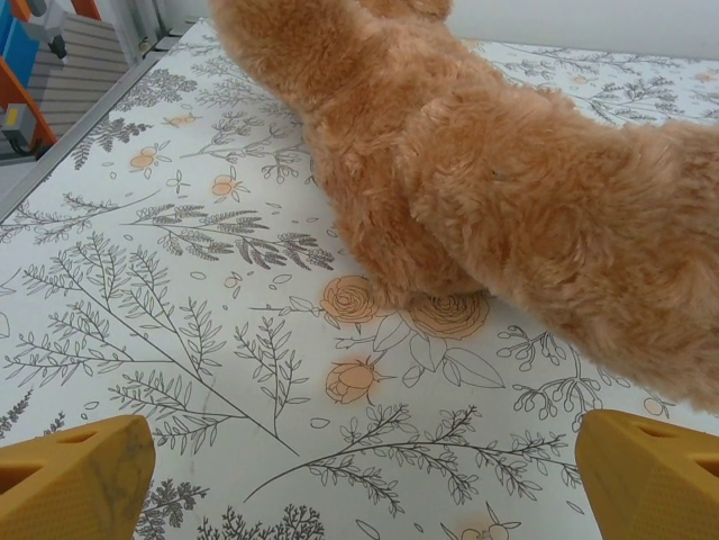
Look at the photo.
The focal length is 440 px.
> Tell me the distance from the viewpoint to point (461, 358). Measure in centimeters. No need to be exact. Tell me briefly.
Approximately 18 cm.
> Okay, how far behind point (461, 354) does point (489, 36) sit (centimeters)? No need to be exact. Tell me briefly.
By about 24 cm.
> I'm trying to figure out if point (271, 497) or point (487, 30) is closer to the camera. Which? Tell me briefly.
Point (271, 497) is nearer.
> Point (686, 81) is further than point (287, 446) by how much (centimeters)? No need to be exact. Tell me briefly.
by 17 cm
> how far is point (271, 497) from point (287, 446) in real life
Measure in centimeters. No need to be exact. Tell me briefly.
roughly 2 cm
